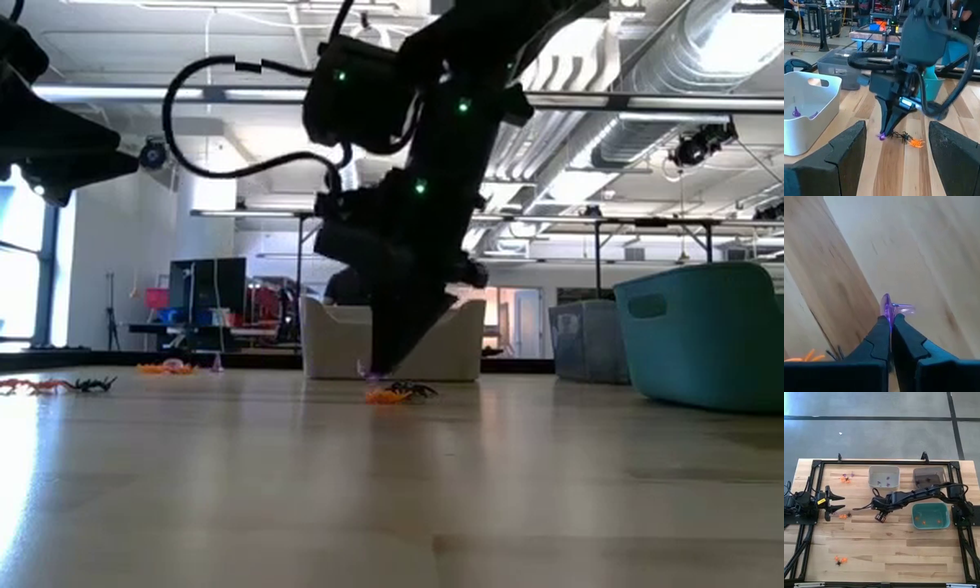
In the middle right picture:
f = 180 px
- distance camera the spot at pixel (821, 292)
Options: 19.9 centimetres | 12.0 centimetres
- 12.0 centimetres
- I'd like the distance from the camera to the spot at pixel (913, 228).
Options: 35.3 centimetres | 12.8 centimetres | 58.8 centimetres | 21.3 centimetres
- 12.8 centimetres
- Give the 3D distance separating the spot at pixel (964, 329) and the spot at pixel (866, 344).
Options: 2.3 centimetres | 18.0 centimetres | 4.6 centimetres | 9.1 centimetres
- 9.1 centimetres
